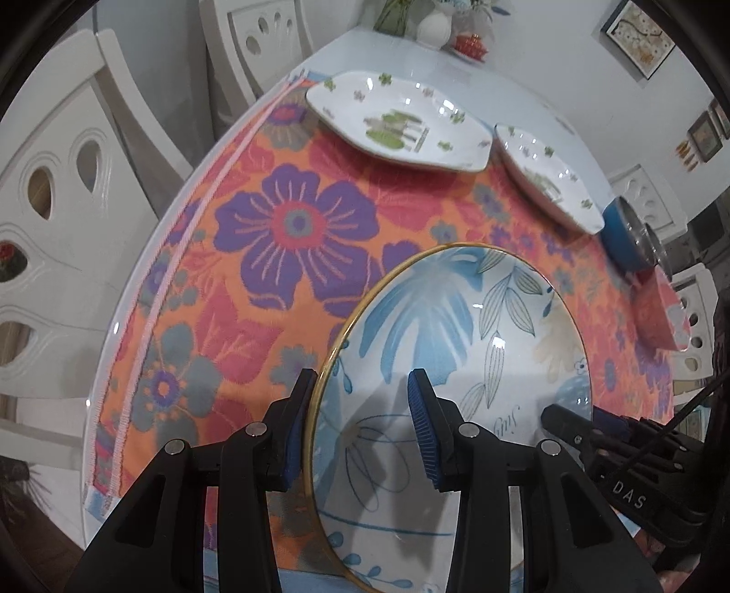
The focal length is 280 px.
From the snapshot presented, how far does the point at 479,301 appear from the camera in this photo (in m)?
0.152

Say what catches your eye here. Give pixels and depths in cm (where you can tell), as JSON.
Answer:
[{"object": "large round plate", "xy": [456, 342], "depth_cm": 14.6}, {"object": "white table", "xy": [388, 49]}, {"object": "white vase", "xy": [434, 25]}]

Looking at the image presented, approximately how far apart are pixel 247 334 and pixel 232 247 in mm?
58

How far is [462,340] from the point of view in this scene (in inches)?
5.83

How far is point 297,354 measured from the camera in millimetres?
149

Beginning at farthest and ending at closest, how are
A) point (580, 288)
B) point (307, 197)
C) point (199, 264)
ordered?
point (580, 288)
point (307, 197)
point (199, 264)

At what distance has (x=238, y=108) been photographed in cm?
31.6

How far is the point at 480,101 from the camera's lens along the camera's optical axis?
0.388 meters

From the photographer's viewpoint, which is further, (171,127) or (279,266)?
(171,127)

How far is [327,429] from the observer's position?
105 mm

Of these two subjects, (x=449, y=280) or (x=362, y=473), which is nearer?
(x=362, y=473)

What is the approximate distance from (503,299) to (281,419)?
0.458 feet

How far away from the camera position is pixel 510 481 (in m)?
0.063

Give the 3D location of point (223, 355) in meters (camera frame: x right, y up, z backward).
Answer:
(-0.076, -0.027, -0.138)

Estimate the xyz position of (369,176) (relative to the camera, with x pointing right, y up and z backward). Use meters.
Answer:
(0.006, 0.106, -0.214)

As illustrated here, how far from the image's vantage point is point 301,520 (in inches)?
4.46

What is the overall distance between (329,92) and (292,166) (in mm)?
111

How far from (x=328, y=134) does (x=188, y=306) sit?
19.2 cm
